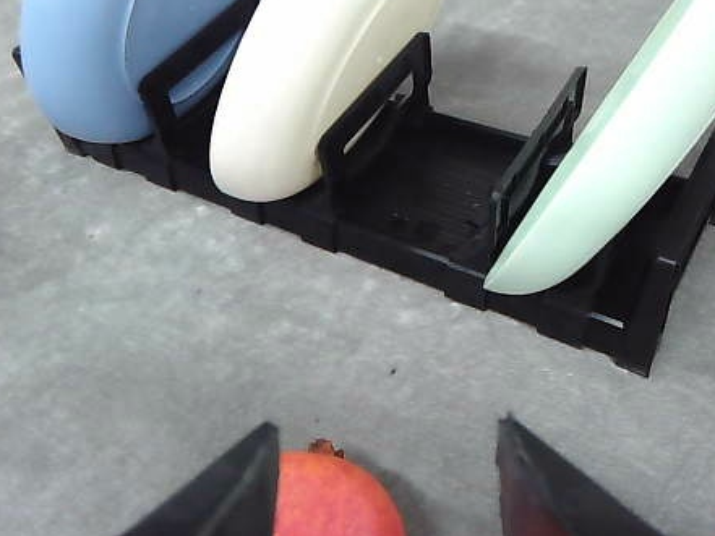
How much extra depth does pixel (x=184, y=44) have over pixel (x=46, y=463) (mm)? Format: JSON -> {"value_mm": 81}
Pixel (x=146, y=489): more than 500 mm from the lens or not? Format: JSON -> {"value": false}
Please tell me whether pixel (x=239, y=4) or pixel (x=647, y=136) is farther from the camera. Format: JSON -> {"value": "pixel (x=239, y=4)"}
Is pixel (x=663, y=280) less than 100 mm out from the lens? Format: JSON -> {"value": false}
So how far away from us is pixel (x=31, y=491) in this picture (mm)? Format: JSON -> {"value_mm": 343}
